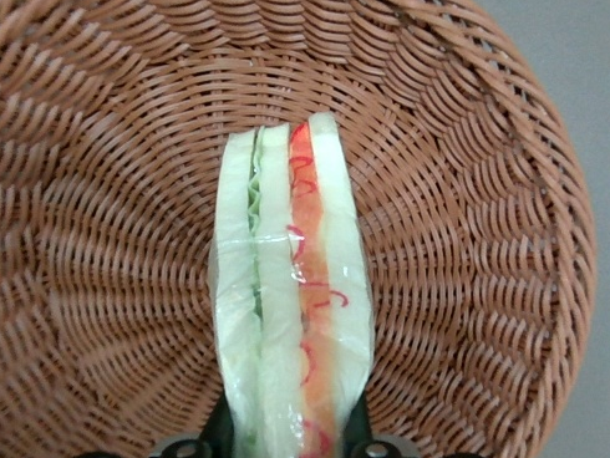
The point at (519, 81) sits deeper in the scene than the sandwich at (293, 290), by 3.3 cm.
The distance separating the sandwich at (293, 290) and the basket at (81, 202) is roughly 14.6 cm.
The photo places the basket at (81, 202) at a depth of 24.1 cm.
Relative to the camera, the point at (52, 369) sits at a depth of 25.0 cm.
Of the two, the point at (522, 388) and the point at (86, 148), the one nearest the camera is the point at (522, 388).
The photo places the point at (540, 194) at a depth of 19.0 cm.
Comparing the point at (97, 74) with the point at (550, 111), the nearer to the camera is the point at (550, 111).
